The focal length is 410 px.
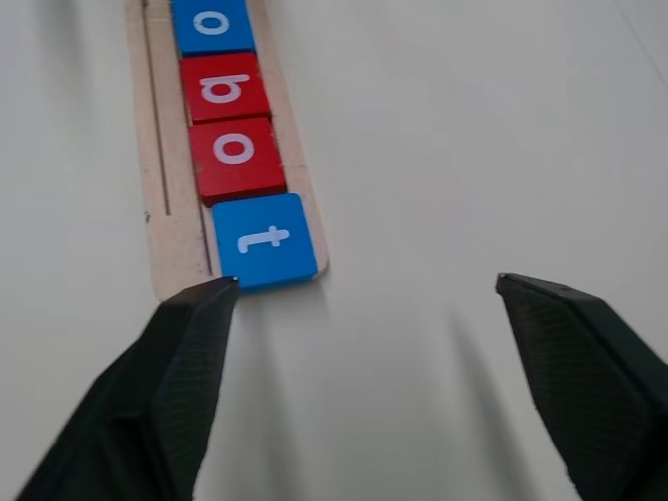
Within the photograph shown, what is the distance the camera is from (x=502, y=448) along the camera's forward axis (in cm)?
14.9

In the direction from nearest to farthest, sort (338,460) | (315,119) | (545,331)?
(545,331)
(338,460)
(315,119)

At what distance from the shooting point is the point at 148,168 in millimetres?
153

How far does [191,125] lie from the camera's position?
162 mm

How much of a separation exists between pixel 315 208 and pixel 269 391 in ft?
0.229

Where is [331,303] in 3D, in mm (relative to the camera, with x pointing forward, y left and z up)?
(154, -1, -20)

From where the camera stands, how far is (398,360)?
0.152m

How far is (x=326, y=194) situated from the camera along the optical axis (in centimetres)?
17.0

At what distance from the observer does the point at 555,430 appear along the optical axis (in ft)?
0.261

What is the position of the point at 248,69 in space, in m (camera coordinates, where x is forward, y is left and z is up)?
(0.169, 0.033, 0.074)

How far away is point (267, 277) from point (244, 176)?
0.039 metres

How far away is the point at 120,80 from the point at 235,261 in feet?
0.308

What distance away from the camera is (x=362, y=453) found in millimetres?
139

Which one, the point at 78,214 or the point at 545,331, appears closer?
the point at 545,331

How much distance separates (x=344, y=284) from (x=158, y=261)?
0.068m

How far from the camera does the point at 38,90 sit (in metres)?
0.159

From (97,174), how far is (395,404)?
13.8 centimetres

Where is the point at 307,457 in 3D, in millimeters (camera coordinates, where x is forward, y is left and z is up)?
(135, 7, -69)

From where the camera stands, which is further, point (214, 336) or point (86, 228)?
point (86, 228)

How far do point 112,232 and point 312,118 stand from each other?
3.68 inches

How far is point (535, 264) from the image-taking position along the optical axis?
0.177 m

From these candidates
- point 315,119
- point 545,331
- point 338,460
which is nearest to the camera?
point 545,331

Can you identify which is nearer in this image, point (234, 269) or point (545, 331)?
point (545, 331)
